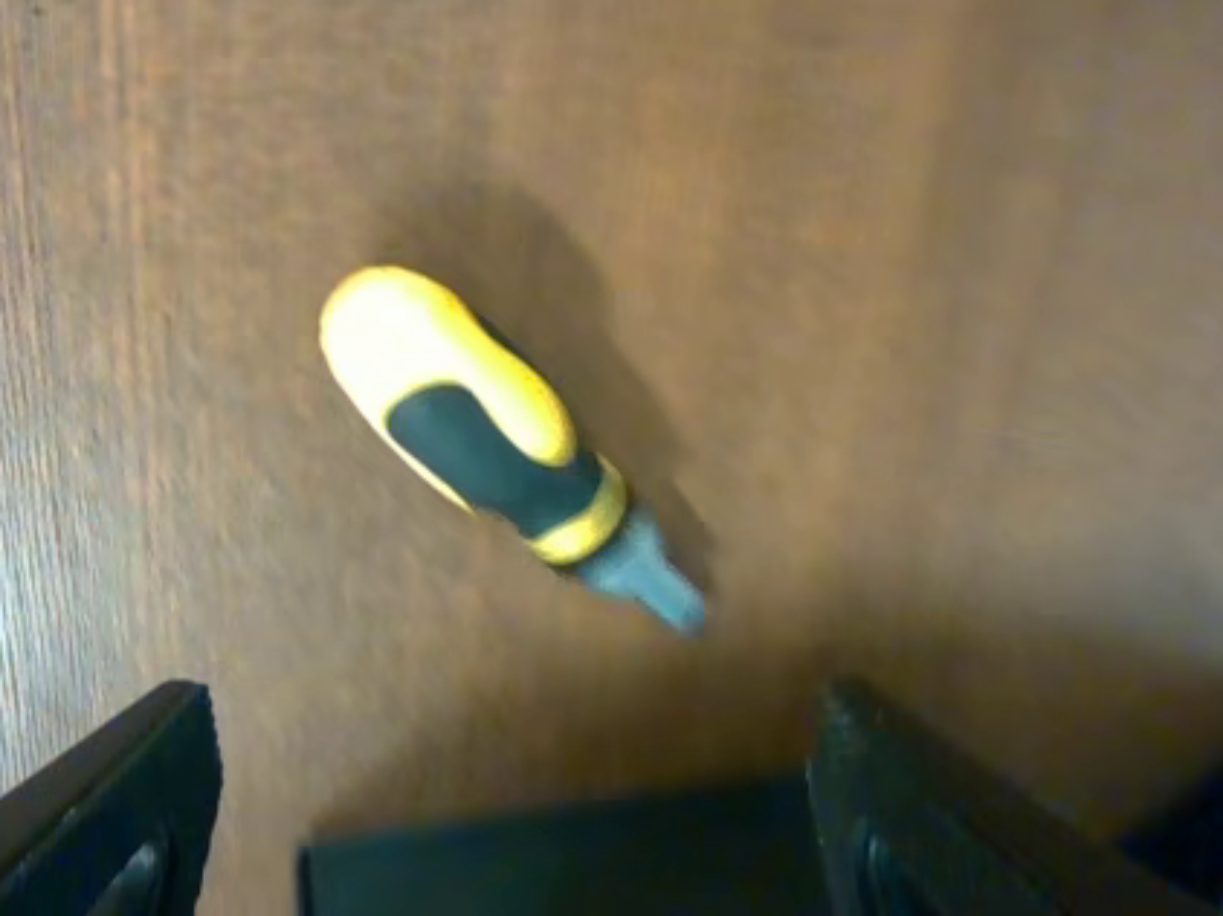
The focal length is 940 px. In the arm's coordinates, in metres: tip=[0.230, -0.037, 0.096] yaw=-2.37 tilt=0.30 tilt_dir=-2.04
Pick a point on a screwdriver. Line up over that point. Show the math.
Screwdriver: pixel (450, 395)
Going straight down, the gripper lands at: (393, 433)
Offset right in the image ≈ 0.011 m
Offset up in the image ≈ 0.007 m
Image right, in the arm's axes = (cos(yaw), sin(yaw)) = (cos(-2.37), sin(-2.37)) = (-0.717, -0.697)
Image up, in the arm's axes = (-sin(yaw), cos(yaw)) = (0.697, -0.717)
Move = offset right × image right + offset up × image up = 0.011 × (-0.717, -0.697) + 0.007 × (0.697, -0.717) = (-0.003, -0.013) m
Goal = tip + move = (0.230, -0.037) + (-0.003, -0.013) = (0.227, -0.050) m
Distance to move = √((-0.003)² + (-0.013)²) = 0.013 m
Lined up already (within 0.02 m)? 0.013 < 0.02, so yes
